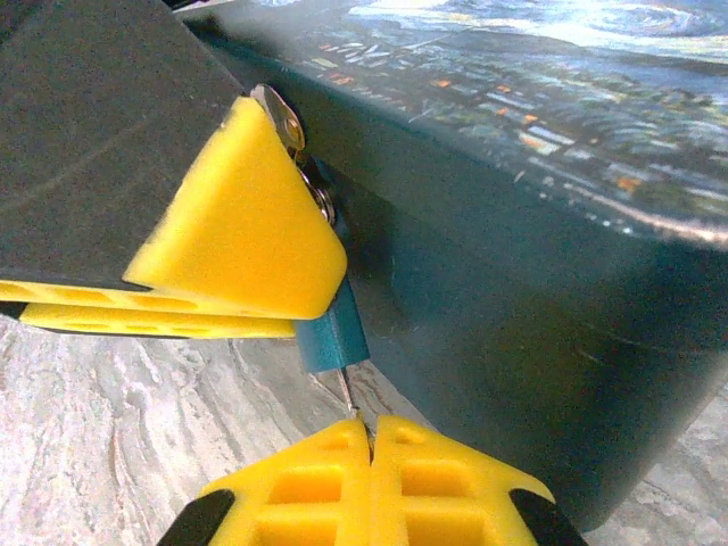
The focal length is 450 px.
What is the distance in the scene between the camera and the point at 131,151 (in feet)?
0.173

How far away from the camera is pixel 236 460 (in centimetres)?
14.9

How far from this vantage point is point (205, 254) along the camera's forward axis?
6.1 centimetres

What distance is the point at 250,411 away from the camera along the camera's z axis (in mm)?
160

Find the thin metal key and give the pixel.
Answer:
(346, 389)

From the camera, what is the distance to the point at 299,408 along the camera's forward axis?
0.155 metres

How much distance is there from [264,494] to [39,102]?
0.186ft

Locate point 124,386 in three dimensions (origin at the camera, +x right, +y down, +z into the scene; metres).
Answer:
(-0.101, 0.048, 0.184)

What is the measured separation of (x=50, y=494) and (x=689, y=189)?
0.682 ft

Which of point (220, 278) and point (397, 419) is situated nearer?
point (220, 278)

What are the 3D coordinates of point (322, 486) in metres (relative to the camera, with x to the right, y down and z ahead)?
(-0.007, 0.035, 0.073)

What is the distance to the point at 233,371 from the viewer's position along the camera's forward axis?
0.568 ft

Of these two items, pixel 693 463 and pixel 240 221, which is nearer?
pixel 240 221

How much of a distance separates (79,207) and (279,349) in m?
0.131

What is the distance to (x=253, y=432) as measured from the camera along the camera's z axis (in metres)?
0.154

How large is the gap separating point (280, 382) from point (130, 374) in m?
0.072

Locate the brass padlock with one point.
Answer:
(282, 117)

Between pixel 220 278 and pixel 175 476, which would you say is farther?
pixel 175 476

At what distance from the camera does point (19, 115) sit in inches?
1.79
